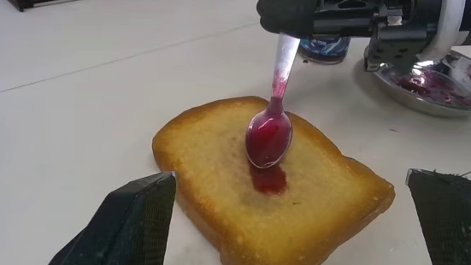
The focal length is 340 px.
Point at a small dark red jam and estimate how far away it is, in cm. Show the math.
Location: (268, 179)
Endpoints: (251, 178), (285, 178)
Size in pixels = 285 − 251 = 34 px
True size ≈ 2.0 cm
Distance = focal length × true size / size in pixels = 340 × 2.0 / 34 = 20.0 cm
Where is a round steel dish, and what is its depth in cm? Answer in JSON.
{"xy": [443, 85], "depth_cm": 35.8}
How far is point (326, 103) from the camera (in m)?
0.312
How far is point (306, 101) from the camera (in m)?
0.309
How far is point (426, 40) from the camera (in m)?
0.207
